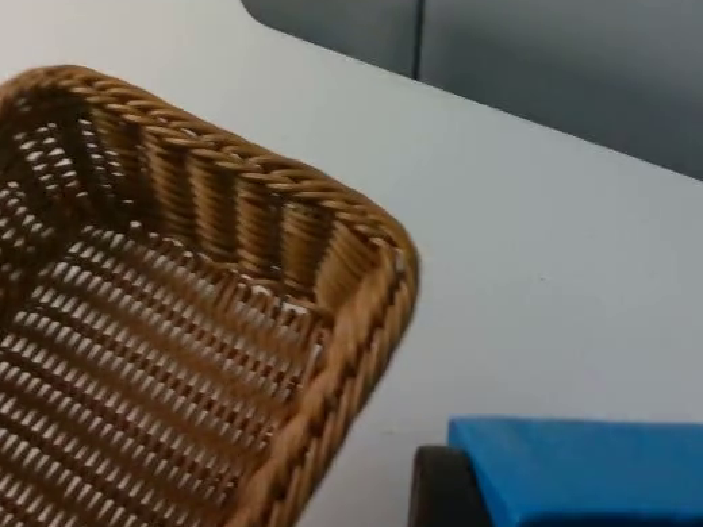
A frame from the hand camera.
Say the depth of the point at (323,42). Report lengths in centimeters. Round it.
Around 70 cm
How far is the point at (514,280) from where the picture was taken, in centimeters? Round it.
Around 51 cm
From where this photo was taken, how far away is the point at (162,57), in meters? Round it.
Around 0.59 m
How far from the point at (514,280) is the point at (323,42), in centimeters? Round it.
Around 30 cm
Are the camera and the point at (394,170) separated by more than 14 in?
Yep
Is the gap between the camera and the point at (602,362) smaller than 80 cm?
Yep
